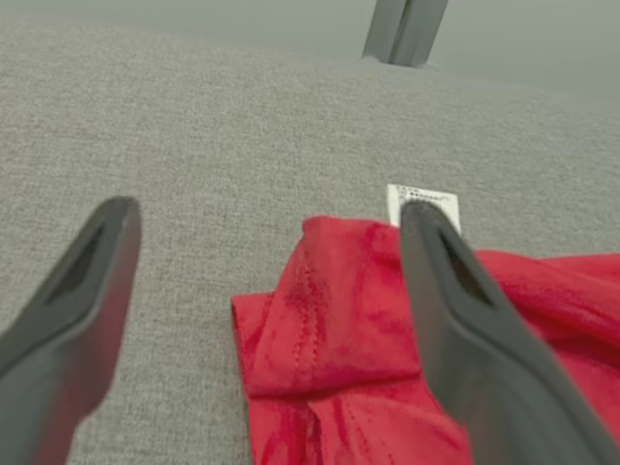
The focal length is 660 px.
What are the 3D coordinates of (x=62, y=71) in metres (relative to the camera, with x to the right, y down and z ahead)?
(-0.129, -0.084, 0.324)

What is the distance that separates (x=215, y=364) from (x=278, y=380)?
0.99 inches

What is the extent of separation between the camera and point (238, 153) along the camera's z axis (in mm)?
290

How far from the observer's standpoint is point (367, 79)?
39.6cm

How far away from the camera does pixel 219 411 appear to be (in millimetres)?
192

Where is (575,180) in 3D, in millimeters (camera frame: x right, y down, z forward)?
(130, -26, 332)

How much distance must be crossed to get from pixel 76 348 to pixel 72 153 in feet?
0.692

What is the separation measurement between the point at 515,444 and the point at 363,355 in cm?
12.1

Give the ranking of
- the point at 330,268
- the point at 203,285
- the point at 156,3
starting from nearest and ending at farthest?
1. the point at 330,268
2. the point at 203,285
3. the point at 156,3

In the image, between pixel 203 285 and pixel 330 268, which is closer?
pixel 330 268

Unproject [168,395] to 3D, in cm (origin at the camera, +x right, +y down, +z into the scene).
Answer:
(-4.2, 4.8, 19.2)

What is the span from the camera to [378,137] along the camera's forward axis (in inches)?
12.90

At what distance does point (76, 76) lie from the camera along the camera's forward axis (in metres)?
0.322

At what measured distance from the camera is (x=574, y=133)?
38.2cm

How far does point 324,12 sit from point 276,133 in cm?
43.3

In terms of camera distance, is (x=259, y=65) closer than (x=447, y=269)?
No

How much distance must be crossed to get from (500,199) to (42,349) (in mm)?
262

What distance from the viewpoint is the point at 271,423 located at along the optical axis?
0.187 m

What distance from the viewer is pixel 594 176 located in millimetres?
341

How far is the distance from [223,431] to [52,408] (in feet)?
0.406

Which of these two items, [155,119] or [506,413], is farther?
[155,119]

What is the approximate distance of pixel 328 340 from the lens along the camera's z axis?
0.625ft

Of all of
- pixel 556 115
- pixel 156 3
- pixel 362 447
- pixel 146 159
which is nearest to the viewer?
pixel 362 447
